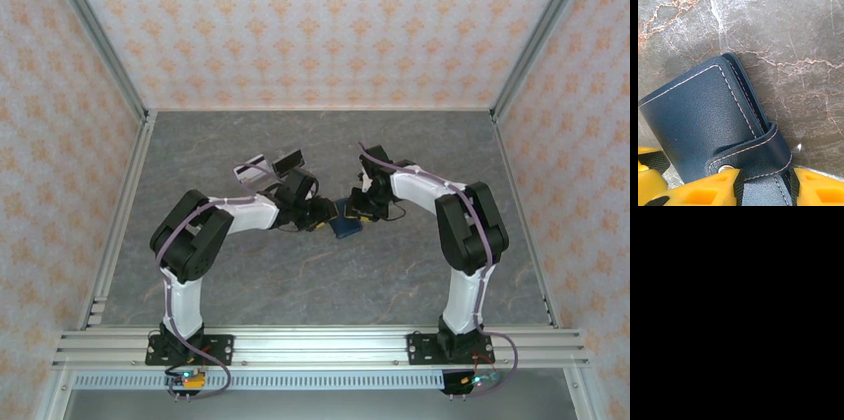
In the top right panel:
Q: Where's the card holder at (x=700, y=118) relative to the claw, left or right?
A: Hmm, left.
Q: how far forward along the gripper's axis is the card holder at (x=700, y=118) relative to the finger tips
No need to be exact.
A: Around 1 cm to go.
